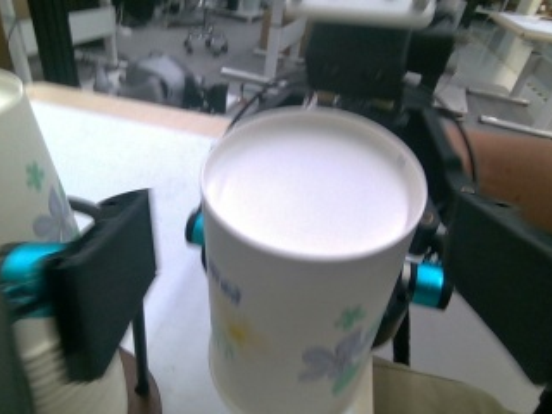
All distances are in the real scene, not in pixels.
As the crow flies, the spot at x=62, y=199 to the spot at x=66, y=297 is 7.7 cm.
The spot at x=57, y=94 lies at roughly 59.0 cm from the camera.
The distance of the spot at x=233, y=375 from the spot at x=57, y=94 is about 63.4 cm.
The camera is separated from the spot at x=326, y=280 by 8.0 cm.
